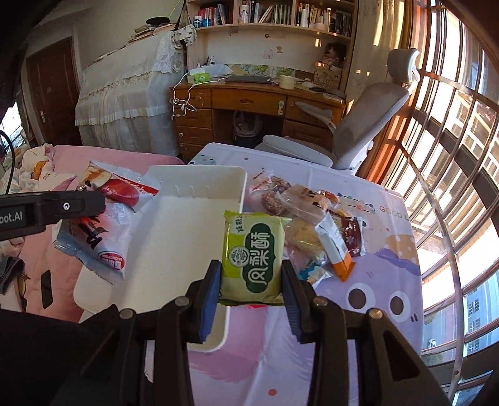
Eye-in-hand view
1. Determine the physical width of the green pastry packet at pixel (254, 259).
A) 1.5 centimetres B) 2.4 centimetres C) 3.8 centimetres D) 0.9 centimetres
C
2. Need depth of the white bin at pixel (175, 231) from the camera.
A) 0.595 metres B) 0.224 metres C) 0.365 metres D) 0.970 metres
C
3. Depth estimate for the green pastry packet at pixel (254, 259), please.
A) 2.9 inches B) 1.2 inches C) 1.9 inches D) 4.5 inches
D
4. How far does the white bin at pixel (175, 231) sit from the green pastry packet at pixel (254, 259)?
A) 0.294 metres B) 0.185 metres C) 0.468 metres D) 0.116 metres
A
